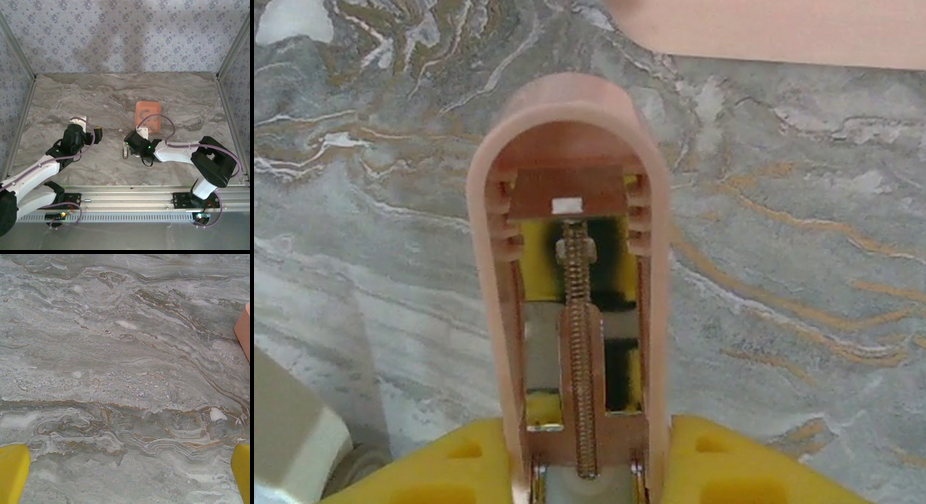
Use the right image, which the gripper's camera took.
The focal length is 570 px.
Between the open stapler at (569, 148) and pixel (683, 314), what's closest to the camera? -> The open stapler at (569, 148).
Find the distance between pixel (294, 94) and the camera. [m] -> Maybe 0.136 metres.
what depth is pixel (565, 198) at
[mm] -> 65 millimetres from the camera.
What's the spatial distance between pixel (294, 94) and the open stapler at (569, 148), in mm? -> Looks like 104 millimetres.
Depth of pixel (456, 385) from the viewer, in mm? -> Its depth is about 121 millimetres.
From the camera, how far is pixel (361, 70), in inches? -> Estimated at 5.3 inches.
